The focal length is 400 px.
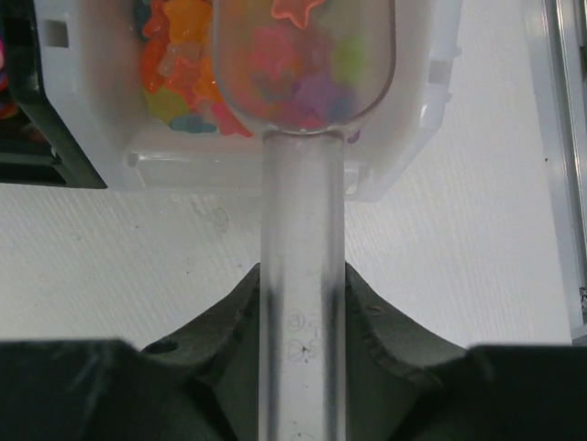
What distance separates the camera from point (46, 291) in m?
0.219

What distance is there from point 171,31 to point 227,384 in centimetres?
14.7

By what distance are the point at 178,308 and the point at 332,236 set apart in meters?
0.143

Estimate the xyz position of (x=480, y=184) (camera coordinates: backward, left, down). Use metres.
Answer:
(-0.220, -0.106, -0.020)

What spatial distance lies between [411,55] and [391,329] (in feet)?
0.285

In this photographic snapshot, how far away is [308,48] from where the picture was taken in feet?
0.365

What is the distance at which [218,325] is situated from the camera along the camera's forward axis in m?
0.088

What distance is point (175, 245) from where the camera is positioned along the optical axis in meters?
0.217

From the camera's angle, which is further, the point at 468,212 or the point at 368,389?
the point at 468,212

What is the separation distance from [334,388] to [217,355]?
0.061 m

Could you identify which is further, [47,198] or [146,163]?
[47,198]

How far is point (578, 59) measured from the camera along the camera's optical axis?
0.230 metres

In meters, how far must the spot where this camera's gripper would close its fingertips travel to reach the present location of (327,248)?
0.035

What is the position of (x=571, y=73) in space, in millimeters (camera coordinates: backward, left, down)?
(-229, -166, -88)

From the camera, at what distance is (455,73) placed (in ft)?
0.659

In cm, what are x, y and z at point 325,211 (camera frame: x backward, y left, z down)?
(-11.7, -0.9, -0.3)

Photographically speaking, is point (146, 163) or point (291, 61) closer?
point (291, 61)

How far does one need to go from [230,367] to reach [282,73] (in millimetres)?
80

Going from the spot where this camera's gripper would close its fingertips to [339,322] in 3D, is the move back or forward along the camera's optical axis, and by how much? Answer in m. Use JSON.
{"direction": "back", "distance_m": 0.032}

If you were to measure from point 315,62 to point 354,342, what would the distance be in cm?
7.6

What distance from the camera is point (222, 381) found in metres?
0.060

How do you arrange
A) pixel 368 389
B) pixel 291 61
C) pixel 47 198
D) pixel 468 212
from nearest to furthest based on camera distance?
pixel 368 389 → pixel 291 61 → pixel 47 198 → pixel 468 212

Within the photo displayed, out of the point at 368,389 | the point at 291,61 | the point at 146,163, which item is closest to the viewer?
the point at 368,389

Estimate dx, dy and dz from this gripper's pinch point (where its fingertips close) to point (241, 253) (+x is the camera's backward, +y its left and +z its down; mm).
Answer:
(-72, 33, -1)

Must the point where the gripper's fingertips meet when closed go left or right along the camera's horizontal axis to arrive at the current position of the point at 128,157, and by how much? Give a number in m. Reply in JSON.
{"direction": "left", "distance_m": 0.066}

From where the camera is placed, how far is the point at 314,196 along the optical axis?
0.116 meters

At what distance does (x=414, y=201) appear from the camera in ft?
0.722
